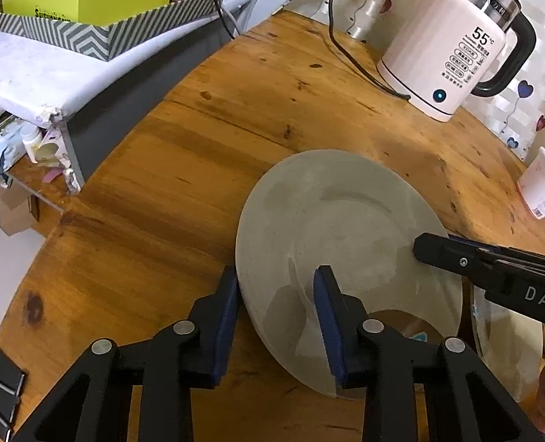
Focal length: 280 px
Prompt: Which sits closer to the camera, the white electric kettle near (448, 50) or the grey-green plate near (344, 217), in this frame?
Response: The grey-green plate

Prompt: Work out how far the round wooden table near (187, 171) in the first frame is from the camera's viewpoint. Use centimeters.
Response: About 16.0 cm

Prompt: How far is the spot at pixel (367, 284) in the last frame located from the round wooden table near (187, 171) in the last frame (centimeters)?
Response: About 12.3 cm

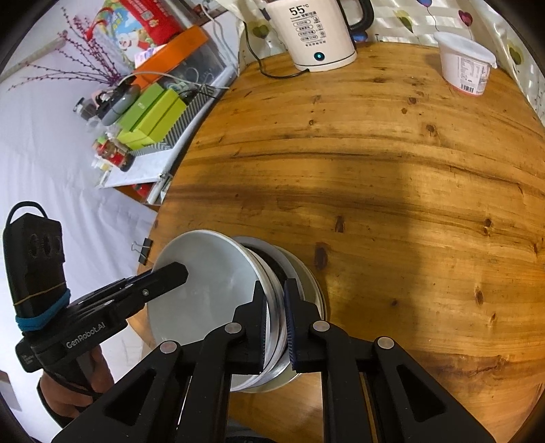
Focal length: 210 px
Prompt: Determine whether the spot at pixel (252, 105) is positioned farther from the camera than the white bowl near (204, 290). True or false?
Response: True

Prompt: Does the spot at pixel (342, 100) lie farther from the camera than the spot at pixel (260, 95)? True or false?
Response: False

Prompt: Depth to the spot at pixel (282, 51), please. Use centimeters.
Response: About 45.1 cm

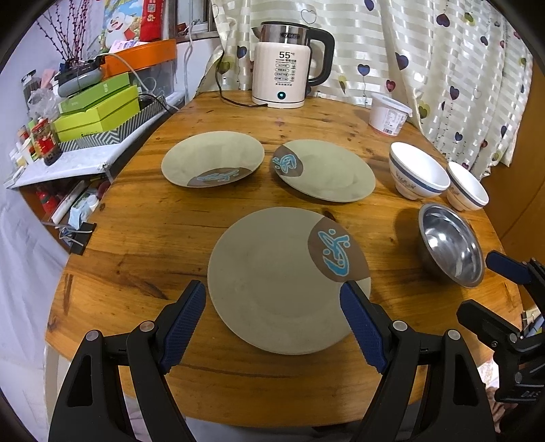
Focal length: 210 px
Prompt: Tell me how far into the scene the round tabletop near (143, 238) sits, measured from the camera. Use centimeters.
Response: About 20.7 cm

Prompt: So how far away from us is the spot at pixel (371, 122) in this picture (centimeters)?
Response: About 45.6 cm

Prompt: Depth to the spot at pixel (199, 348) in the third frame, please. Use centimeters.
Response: About 14.5 cm

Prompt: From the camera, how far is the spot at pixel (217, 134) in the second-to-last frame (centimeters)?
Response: About 37.6 cm

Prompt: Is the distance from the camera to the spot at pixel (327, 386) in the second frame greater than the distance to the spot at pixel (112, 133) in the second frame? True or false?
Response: False

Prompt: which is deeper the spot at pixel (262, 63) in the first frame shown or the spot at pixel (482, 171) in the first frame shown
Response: The spot at pixel (482, 171) in the first frame shown

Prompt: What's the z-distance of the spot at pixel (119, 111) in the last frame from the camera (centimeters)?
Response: About 34.5 cm

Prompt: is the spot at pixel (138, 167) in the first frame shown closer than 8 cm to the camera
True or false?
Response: False

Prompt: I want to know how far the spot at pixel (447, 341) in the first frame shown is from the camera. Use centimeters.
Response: About 6.7 cm

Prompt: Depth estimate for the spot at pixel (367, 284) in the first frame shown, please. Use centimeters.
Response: About 14.4 cm

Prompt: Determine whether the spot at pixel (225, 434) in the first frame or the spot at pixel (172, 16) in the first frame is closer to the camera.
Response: The spot at pixel (225, 434) in the first frame

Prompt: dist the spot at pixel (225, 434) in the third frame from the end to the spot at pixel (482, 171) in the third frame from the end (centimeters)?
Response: About 41.8 cm

